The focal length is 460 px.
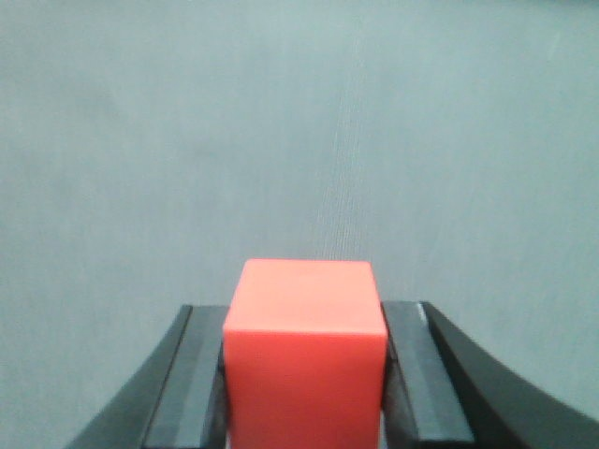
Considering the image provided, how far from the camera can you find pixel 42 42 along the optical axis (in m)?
0.662

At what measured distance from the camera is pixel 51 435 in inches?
10.69

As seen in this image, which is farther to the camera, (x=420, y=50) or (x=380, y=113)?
(x=420, y=50)

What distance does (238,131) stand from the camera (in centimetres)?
52.4

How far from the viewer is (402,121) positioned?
1.820 feet

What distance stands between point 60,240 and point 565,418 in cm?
39.8

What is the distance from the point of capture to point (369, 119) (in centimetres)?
55.6

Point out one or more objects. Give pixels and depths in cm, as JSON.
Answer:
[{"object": "grey mat", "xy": [281, 121], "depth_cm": 54.4}]

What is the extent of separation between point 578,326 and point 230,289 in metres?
0.261

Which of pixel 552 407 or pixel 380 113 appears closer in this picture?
pixel 552 407

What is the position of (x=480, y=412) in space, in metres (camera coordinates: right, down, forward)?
(0.029, 0.033, 0.074)

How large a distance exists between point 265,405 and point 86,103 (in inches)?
21.25

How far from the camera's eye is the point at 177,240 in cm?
39.5

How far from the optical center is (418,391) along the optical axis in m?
0.094

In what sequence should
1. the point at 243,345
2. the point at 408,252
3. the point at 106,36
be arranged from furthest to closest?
the point at 106,36, the point at 408,252, the point at 243,345

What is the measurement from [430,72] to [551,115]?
16.6 cm

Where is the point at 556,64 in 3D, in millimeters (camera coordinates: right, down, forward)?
(371, -209, 681)

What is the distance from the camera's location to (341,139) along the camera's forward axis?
1.707 feet
